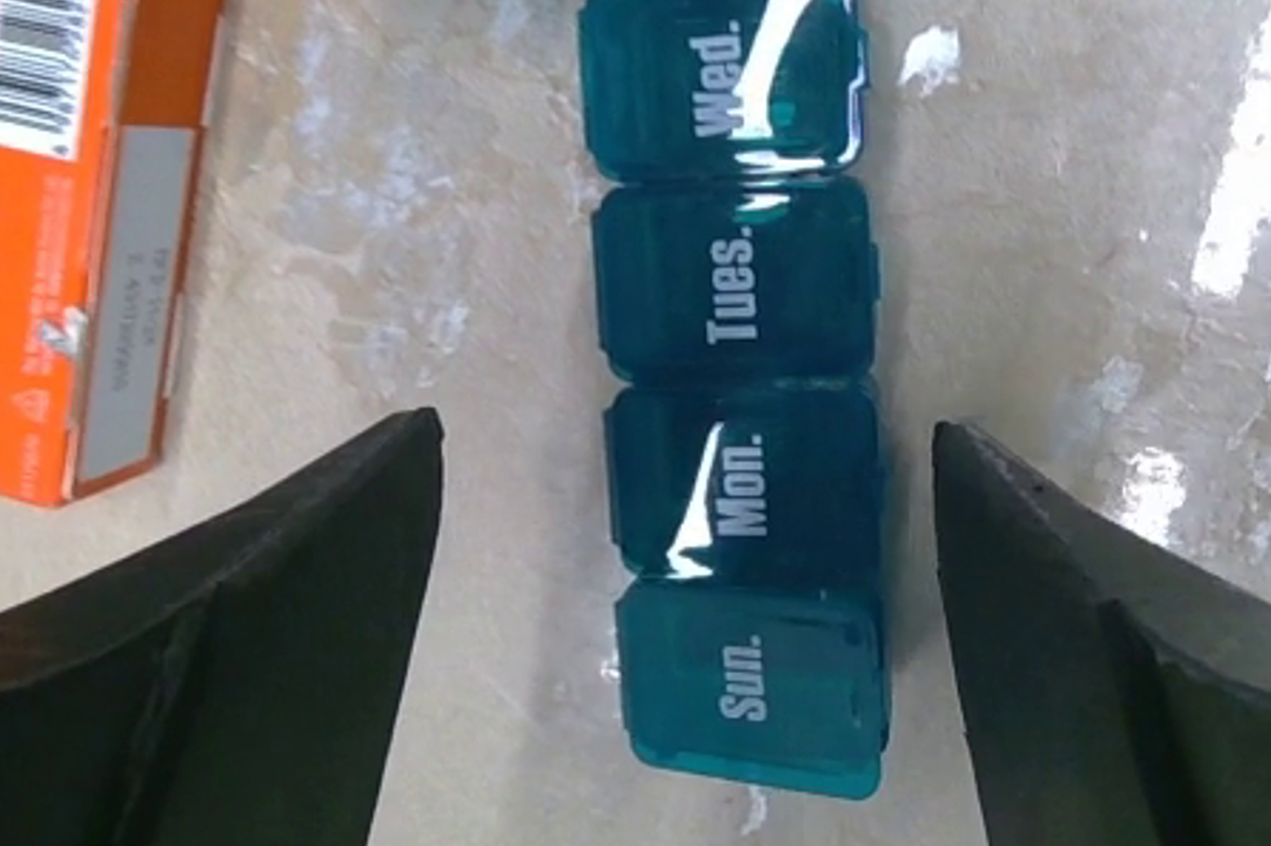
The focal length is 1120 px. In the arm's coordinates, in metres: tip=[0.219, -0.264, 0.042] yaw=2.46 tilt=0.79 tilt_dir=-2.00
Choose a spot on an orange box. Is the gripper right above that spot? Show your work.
Orange box: pixel (15, 29)
Spot straight below the gripper: (700, 428)
Error right in the picture ≈ -0.109 m
Error up in the picture ≈ 0.057 m
Picture right, in the arm's axes = (cos(yaw), sin(yaw)) = (cos(2.46), sin(2.46)) = (-0.777, 0.630)
Picture up, in the arm's axes = (-sin(yaw), cos(yaw)) = (-0.630, -0.777)
Move = error right × picture right + error up × picture up = -0.109 × (-0.777, 0.630) + 0.057 × (-0.630, -0.777) = (0.049, -0.113) m
Target = tip + move = (0.219, -0.264) + (0.049, -0.113) = (0.268, -0.377) m
Distance to move = √(0.049² + (-0.113)²) = 0.123 m
Lined up (within 0.02 m)? 0.123 ≥ 0.02, so no
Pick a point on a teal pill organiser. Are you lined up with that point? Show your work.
Teal pill organiser: pixel (716, 78)
Spot straight below the gripper: (700, 428)
Error right in the picture ≈ 0.002 m
Error up in the picture ≈ 0.048 m
Picture right, in the arm's axes = (cos(yaw), sin(yaw)) = (cos(2.46), sin(2.46)) = (-0.777, 0.630)
Picture up, in the arm's axes = (-sin(yaw), cos(yaw)) = (-0.630, -0.777)
Move = error right × picture right + error up × picture up = 0.002 × (-0.777, 0.630) + 0.048 × (-0.630, -0.777) = (-0.032, -0.036) m
Target = tip + move = (0.219, -0.264) + (-0.032, -0.036) = (0.187, -0.300) m
Distance to move = √((-0.032)² + (-0.036)²) = 0.048 m
Lined up (within 0.02 m)? 0.048 ≥ 0.02, so no
